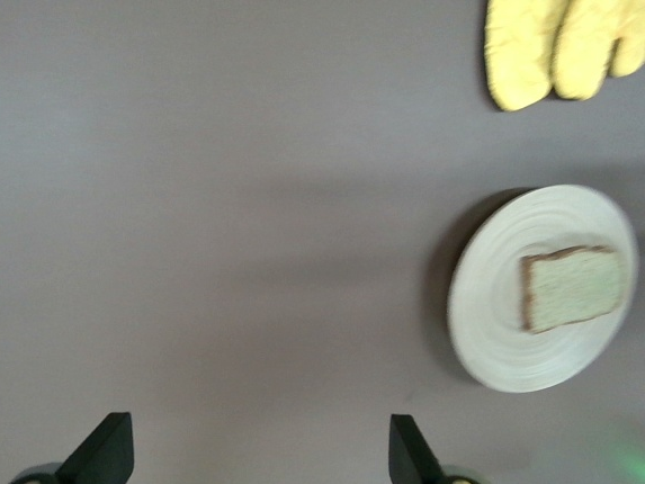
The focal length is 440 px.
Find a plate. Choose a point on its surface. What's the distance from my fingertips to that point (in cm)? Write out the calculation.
Where the fingertips would meet: pixel (261, 440), depth ≈ 16.4 cm
Plate: pixel (553, 218), depth ≈ 59.0 cm
Forward = object depth - fingertip depth = 59.0 - 16.4 = 42.6 cm
Right of the fingertips ≈ 37.1 cm
Down from the fingertips ≈ -13.9 cm
Straight-line distance = √(forward² + right² + down²) = √(42.6² + 37.1² + (-13.9)²) = 58.2 cm
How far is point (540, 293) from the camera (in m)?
0.609
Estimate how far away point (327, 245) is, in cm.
55.1
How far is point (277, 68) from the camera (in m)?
0.485
